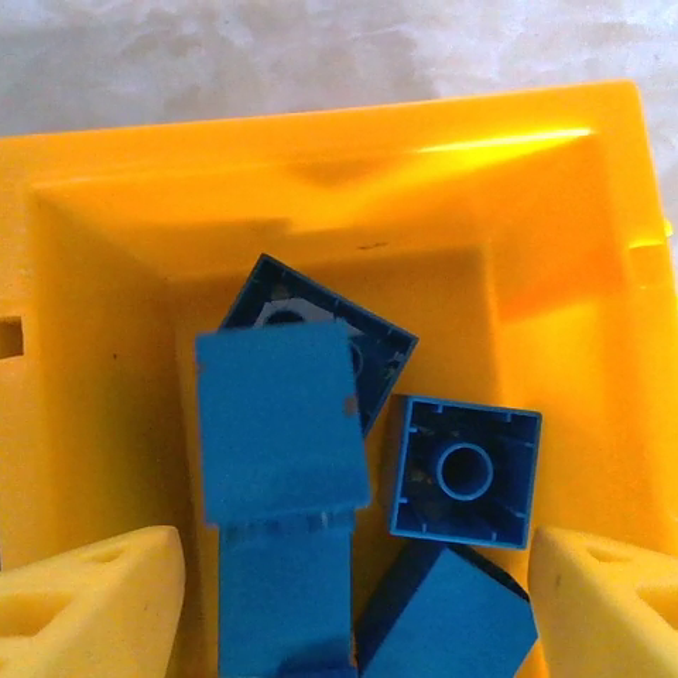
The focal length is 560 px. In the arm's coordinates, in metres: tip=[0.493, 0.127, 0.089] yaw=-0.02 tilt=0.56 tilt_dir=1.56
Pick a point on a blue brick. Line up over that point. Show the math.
Blue brick: pixel (464, 458)
Where the gripper would land: (356, 509)
Gap right in the picture ~ 0.026 m
Gap up in the picture ~ 0.013 m
Picture right, in the arm's axes = (cos(yaw), sin(yaw)) = (cos(-0.02), sin(-0.02)) = (1.000, -0.020)
Picture up, in the arm's axes = (-sin(yaw), cos(yaw)) = (0.020, 1.000)
Move = gap right * picture right + gap up * picture up = 0.026 * (1.000, -0.020) + 0.013 * (0.020, 1.000) = (0.026, 0.012) m
Goal = tip + move = (0.493, 0.127) + (0.026, 0.012) = (0.519, 0.139) m
Distance to move = sqrt(0.026**2 + 0.012**2) = 0.029 m
Lined up to begin with (within 0.02 m)? 0.029 >= 0.02, so no
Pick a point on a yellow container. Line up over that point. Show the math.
Yellow container: pixel (496, 225)
Where the gripper would land: (356, 509)
Gap right in the picture ~ 0.038 m
Gap up in the picture ~ 0.073 m
Picture right, in the arm's axes = (cos(yaw), sin(yaw)) = (cos(-0.02), sin(-0.02)) = (1.000, -0.020)
Picture up, in the arm's axes = (-sin(yaw), cos(yaw)) = (0.020, 1.000)
Move = gap right * picture right + gap up * picture up = 0.038 * (1.000, -0.020) + 0.073 * (0.020, 1.000) = (0.039, 0.072) m
Goal = tip + move = (0.493, 0.127) + (0.039, 0.072) = (0.532, 0.199) m
Distance to move = sqrt(0.039**2 + 0.072**2) = 0.082 m
Lined up to begin with (within 0.02 m)? 0.082 >= 0.02, so no
